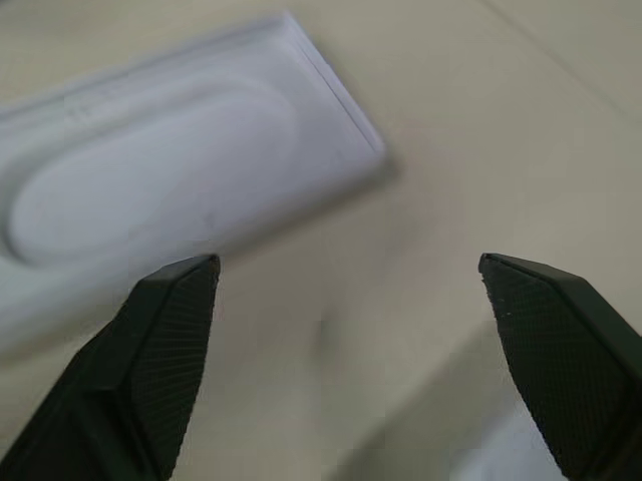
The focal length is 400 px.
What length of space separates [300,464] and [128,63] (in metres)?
0.194

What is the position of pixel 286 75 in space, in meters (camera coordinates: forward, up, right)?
(0.190, 0.079, -0.014)

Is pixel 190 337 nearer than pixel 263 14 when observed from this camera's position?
Yes

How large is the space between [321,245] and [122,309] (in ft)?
0.320

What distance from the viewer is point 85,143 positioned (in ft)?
0.577

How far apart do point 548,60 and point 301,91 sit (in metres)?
0.127

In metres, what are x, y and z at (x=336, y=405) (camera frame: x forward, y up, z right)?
(0.135, -0.057, 0.007)

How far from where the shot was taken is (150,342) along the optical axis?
0.062 metres

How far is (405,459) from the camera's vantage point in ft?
0.423

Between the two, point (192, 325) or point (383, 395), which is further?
point (383, 395)

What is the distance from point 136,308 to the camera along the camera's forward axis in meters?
0.066

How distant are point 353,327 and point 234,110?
112mm

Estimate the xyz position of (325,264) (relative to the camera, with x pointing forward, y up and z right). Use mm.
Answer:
(154, -9, 4)

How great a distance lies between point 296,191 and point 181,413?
0.355 ft

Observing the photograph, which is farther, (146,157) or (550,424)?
(146,157)

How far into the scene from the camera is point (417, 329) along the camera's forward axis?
0.473 ft

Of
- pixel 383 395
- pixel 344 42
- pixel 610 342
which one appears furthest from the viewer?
pixel 344 42

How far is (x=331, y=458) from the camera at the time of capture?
0.128 metres

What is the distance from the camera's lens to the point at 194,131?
0.586ft

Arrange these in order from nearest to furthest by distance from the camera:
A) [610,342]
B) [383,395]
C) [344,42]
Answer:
[610,342], [383,395], [344,42]

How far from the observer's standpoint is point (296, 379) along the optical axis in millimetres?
137

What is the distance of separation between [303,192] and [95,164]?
9.2cm

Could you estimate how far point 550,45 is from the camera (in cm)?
20.2
